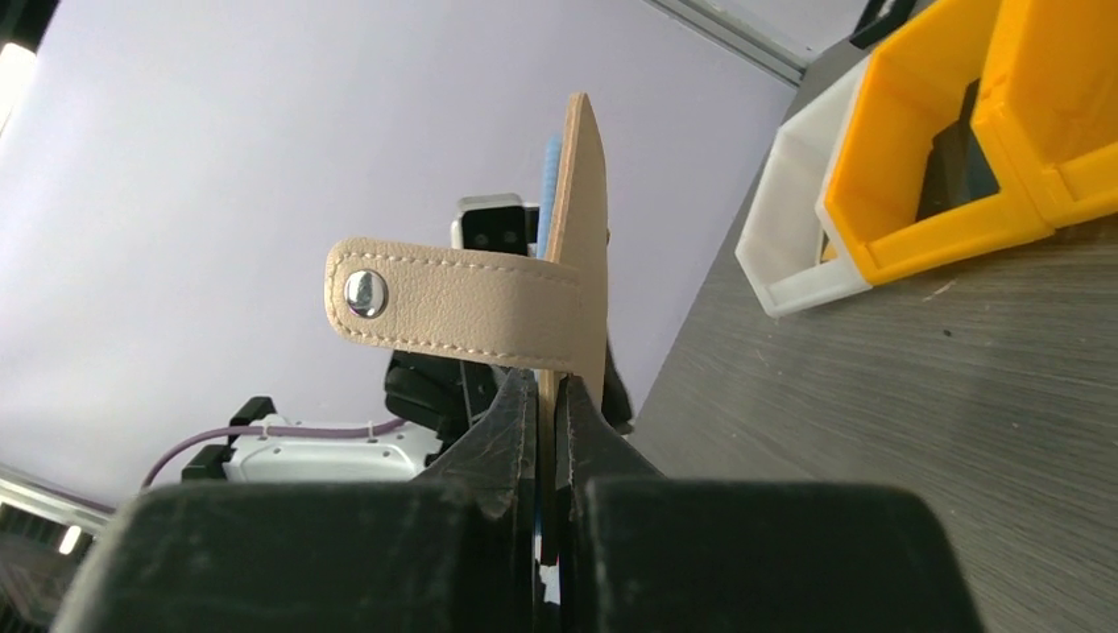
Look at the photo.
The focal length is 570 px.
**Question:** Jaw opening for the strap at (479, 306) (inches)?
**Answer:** I'd say 0.8 in.

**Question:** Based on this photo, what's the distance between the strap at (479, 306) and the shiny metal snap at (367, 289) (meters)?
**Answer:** approx 0.022 m

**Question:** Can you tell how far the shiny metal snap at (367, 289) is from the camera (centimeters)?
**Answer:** Around 10.7 cm.

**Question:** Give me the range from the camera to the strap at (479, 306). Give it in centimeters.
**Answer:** Roughly 10.5 cm.

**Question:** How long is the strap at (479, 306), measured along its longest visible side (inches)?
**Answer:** That's around 1.9 in.

